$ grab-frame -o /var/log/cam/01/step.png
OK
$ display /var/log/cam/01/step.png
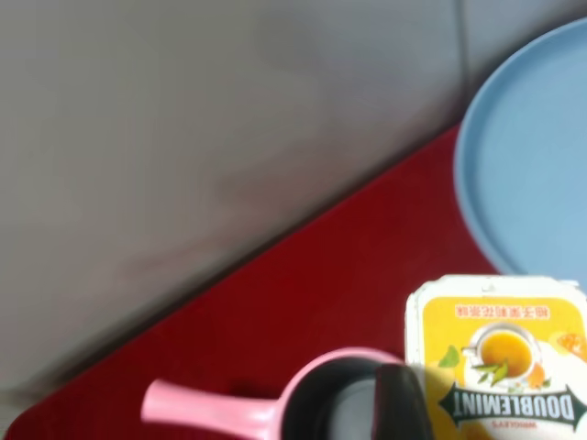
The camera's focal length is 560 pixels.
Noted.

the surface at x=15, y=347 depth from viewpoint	36.0 cm.
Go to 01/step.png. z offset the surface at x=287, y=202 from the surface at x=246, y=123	8.0 cm.
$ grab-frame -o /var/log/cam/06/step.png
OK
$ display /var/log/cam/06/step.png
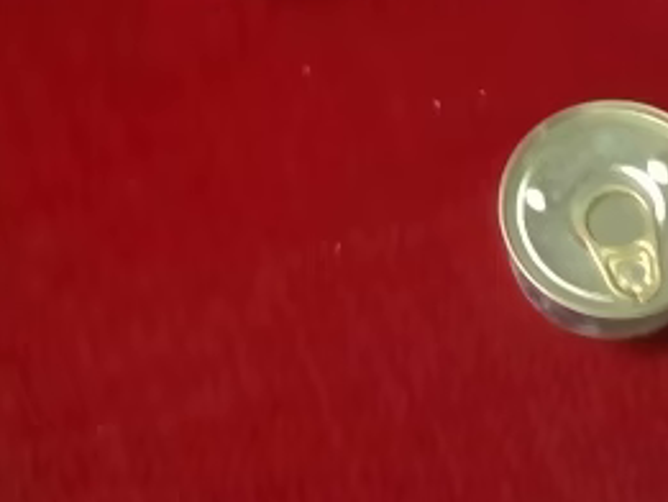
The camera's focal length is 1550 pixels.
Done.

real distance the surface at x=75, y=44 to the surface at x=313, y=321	12.3 cm.
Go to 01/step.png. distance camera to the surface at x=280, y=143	35.4 cm.
